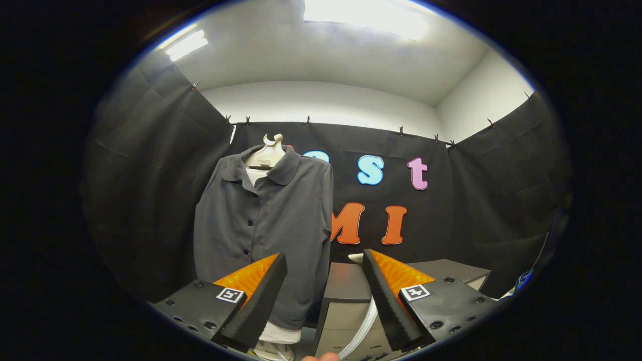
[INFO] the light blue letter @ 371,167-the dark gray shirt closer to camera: The dark gray shirt.
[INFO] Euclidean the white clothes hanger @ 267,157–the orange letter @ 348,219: 777 mm.
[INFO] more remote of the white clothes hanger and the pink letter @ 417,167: The pink letter.
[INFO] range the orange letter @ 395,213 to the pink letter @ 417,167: 488 mm.
